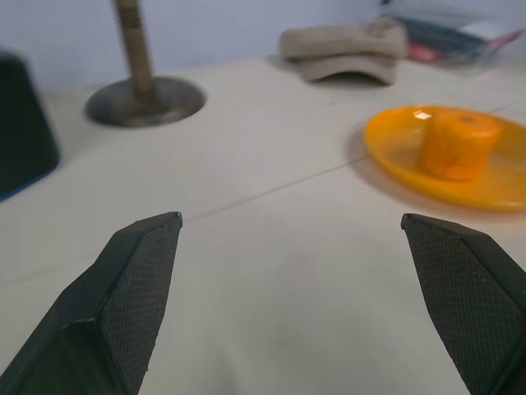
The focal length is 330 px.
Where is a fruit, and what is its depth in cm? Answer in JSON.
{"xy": [459, 143], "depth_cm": 28.3}
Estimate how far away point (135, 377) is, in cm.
6.6
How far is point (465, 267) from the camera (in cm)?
7.2
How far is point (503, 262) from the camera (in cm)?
6.7
